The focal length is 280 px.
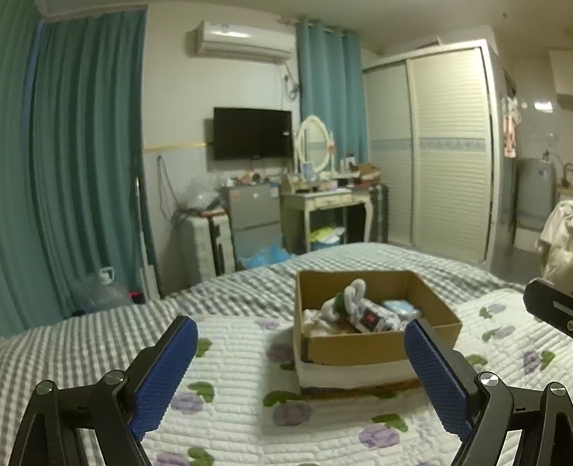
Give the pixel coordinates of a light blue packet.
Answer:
(400, 306)

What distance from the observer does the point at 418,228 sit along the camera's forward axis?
2492mm

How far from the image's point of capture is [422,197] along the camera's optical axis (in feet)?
7.832

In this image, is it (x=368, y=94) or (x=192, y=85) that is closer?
(x=192, y=85)

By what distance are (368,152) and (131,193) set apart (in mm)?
2347

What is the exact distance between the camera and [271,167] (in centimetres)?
234.8

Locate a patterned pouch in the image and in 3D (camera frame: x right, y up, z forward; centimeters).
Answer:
(376,320), at (12.2, -11.9, 35.4)

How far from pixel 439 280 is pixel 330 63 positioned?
2623 millimetres

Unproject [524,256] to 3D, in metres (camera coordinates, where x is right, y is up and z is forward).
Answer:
(2.533, -0.223, 2.153)

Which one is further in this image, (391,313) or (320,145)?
(320,145)

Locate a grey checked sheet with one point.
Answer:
(53,347)

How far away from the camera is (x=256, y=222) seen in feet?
6.424

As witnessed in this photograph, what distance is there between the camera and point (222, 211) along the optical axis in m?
1.799

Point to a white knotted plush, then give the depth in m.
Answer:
[348, 300], 0.360 m

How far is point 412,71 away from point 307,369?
2774 mm

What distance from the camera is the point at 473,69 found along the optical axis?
1625mm

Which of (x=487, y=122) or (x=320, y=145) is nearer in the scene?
(x=487, y=122)

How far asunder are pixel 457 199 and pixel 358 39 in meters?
2.087

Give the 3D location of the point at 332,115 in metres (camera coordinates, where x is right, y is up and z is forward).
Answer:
(0.447, 1.166, 2.560)

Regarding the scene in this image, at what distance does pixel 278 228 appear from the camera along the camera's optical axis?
2.076m

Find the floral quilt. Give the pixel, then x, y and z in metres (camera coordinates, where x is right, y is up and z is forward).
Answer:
(301,437), at (0.015, -0.236, 0.259)

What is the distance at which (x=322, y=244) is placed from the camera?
7.360 feet

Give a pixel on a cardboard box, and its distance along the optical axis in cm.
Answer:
[364,347], 28.7 cm
